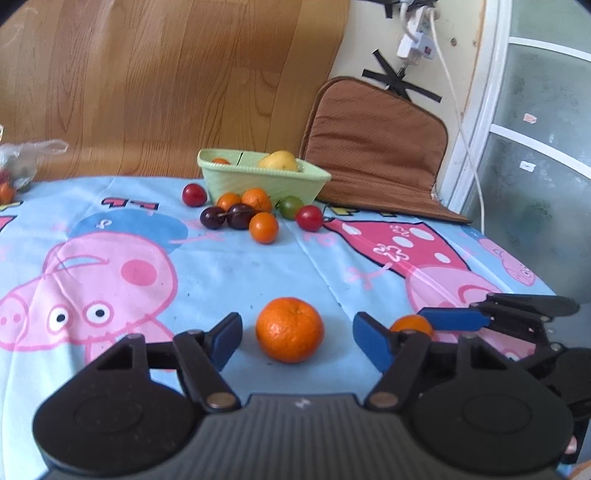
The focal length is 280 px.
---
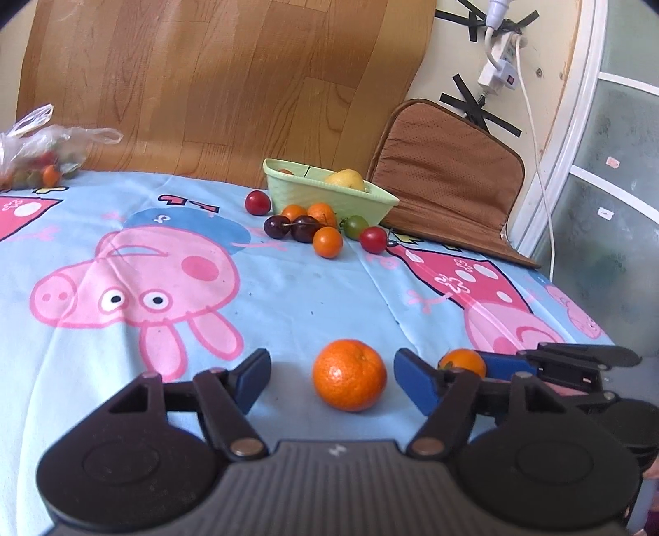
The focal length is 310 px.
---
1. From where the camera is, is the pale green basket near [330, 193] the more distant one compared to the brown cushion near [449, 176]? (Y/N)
N
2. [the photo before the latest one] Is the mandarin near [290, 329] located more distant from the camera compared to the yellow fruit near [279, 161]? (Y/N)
N
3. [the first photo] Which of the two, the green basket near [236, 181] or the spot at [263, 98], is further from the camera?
the spot at [263, 98]
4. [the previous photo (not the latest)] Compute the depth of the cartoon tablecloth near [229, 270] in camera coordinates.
approx. 21.5 centimeters
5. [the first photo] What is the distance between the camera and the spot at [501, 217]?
approx. 54.2 centimeters
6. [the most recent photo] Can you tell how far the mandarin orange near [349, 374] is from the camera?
approx. 14.0 centimeters
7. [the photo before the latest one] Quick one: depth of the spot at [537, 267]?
approx. 45.3 centimeters
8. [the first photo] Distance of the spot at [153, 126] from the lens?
approx. 38.4 centimeters
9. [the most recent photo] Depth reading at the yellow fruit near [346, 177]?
approx. 43.2 centimeters
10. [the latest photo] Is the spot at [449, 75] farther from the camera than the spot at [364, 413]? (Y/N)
Y
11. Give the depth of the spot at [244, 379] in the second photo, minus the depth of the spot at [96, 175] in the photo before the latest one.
-24.5 centimeters
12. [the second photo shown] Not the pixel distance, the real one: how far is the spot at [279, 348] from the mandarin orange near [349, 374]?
approx. 5.3 centimeters
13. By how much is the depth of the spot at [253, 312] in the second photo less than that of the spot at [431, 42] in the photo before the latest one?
18.2 centimeters
